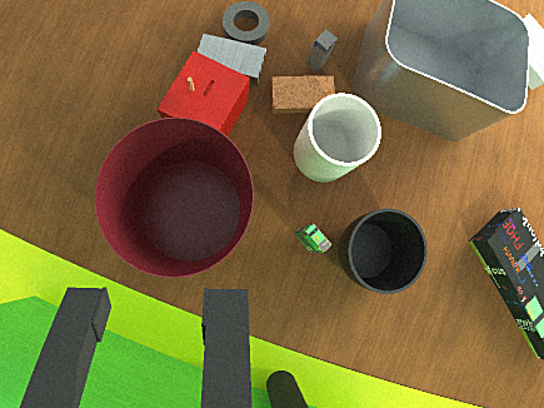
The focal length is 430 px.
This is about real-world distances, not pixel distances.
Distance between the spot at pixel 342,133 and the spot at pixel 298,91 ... 0.07m
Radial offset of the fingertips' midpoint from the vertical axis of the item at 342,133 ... 0.19m
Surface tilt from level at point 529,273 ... 0 degrees
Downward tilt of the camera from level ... 82 degrees
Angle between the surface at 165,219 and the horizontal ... 0 degrees
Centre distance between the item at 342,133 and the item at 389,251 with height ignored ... 0.13m
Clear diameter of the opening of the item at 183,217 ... 0.13m
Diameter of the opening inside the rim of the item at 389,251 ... 0.08m
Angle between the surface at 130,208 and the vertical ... 4 degrees
